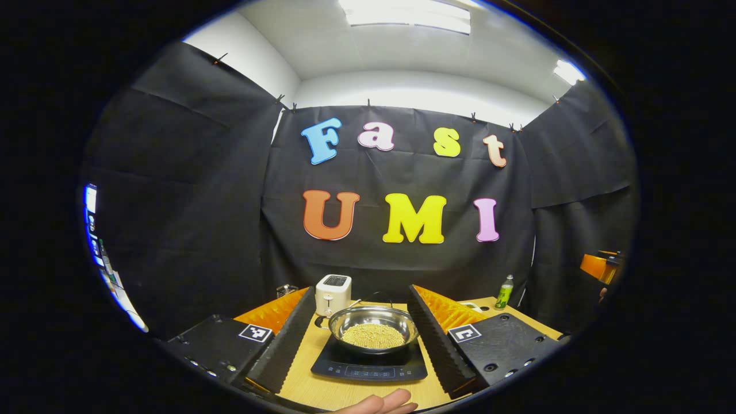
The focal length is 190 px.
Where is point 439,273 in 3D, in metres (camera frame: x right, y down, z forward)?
(0.392, 0.394, 0.884)

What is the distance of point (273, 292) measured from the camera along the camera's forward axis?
2.869ft

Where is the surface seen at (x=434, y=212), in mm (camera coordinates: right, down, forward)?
(376, 21, 968)

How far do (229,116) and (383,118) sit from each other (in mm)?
981

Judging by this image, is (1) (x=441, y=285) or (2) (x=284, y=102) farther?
(2) (x=284, y=102)

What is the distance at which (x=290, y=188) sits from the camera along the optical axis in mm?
1010

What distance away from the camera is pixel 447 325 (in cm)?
8.1

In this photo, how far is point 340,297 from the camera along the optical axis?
59.4 centimetres

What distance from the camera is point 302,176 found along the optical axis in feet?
3.393

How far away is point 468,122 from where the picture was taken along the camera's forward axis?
1057mm

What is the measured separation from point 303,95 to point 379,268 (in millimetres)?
1930

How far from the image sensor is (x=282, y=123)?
1.115 meters

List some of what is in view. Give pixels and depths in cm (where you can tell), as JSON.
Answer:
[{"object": "cooktop", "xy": [369, 365]}, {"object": "toaster", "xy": [333, 294], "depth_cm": 59.0}, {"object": "bench", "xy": [322, 391]}, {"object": "pot", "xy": [372, 328], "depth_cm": 46.7}]

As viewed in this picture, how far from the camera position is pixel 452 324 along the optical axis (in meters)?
0.080

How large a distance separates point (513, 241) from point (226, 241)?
158.2cm

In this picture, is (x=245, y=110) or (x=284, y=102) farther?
(x=284, y=102)

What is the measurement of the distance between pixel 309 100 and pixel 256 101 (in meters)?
0.748

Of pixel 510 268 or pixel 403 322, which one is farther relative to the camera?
pixel 510 268
